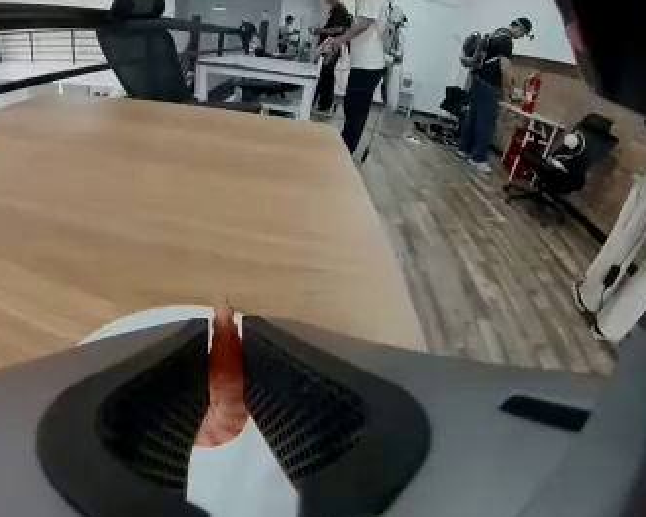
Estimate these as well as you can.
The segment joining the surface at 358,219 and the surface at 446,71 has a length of 612 cm.
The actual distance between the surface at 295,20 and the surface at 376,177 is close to 442 cm.
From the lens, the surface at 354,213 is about 36 cm away.
